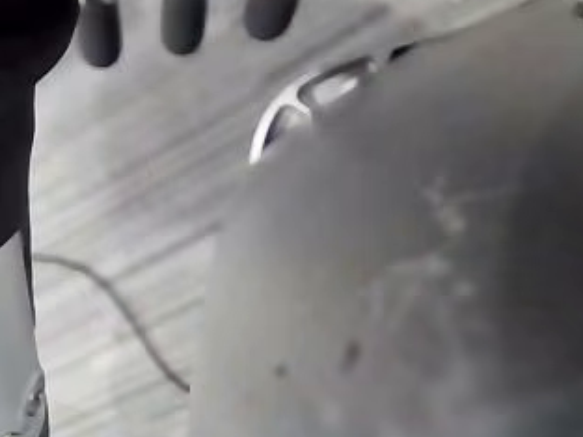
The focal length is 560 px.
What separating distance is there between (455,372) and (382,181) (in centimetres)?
5.2

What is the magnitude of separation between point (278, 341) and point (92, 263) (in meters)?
0.650

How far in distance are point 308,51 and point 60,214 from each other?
1.283 ft

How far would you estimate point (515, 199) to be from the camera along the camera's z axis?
127mm

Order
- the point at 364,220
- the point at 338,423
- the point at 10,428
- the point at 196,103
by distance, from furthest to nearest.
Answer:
the point at 196,103 → the point at 364,220 → the point at 338,423 → the point at 10,428

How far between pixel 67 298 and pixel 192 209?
0.707ft

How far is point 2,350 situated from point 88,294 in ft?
2.271

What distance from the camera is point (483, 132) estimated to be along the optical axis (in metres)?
0.142

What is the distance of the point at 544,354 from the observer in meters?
0.108

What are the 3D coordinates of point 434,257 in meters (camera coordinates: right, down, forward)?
(0.029, 0.008, 0.126)

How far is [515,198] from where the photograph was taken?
127mm

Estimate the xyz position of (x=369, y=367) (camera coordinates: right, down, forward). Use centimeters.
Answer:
(1.5, 2.9, 11.9)

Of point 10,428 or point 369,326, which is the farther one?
point 369,326

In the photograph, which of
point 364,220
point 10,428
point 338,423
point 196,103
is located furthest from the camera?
point 196,103

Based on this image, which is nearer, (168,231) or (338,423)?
(338,423)

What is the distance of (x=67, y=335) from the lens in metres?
0.736

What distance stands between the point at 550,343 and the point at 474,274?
1.8cm

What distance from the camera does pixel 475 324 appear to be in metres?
0.115

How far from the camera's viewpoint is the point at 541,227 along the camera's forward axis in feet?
0.397

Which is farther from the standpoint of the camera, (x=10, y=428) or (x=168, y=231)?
(x=168, y=231)

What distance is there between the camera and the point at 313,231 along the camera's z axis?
5.73 inches

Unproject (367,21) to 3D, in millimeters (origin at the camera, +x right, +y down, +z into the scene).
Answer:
(86, -227, 648)

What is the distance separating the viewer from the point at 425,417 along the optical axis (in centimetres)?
11.1
